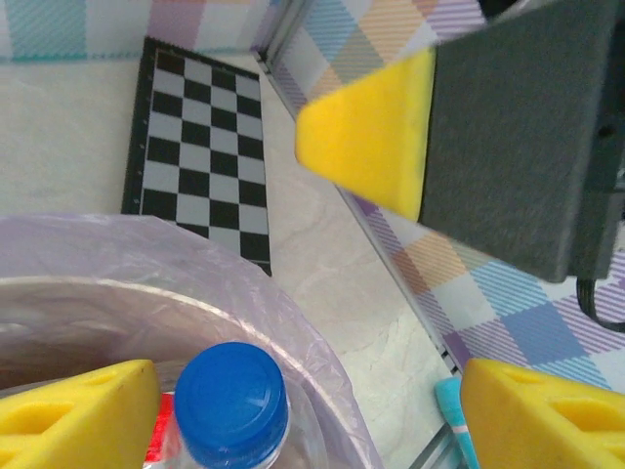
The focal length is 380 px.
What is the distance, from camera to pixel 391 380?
1.817 ft

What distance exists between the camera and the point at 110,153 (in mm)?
495

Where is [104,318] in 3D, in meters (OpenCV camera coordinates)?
(-0.096, 0.039, 0.181)

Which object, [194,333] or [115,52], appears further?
[115,52]

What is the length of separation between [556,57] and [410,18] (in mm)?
584

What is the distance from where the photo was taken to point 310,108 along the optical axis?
3.80 inches

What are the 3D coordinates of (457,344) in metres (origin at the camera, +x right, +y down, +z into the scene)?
(0.274, 0.197, 0.693)

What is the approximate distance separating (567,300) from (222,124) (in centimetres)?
55.3

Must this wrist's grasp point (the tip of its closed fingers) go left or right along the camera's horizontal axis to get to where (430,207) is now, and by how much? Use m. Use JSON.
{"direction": "right", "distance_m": 0.026}

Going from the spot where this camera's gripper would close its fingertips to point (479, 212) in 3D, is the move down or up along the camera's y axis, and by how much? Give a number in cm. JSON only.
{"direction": "up", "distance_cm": 4.0}

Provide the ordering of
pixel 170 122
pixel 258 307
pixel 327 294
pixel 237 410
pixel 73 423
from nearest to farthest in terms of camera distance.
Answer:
pixel 73 423
pixel 237 410
pixel 258 307
pixel 170 122
pixel 327 294

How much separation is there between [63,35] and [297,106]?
15.87 inches

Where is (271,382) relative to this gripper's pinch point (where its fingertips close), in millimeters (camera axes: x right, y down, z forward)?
(-10, 4, 9)

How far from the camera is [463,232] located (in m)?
0.082

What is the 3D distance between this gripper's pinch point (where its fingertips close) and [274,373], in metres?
0.014

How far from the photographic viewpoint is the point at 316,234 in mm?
606

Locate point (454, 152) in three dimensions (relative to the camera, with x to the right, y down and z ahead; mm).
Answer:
(30, -17, 78)

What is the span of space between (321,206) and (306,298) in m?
0.166

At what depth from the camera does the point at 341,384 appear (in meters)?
0.183

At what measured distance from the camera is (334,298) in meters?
0.569

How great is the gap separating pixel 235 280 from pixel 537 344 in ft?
1.917

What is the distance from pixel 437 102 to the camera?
0.250 feet

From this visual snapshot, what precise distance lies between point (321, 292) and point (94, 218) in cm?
43.5

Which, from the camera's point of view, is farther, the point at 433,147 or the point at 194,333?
the point at 194,333

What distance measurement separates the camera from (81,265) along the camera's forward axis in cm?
14.7

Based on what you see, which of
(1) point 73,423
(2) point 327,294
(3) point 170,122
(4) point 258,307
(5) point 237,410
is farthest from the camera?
(2) point 327,294

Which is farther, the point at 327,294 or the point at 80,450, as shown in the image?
the point at 327,294
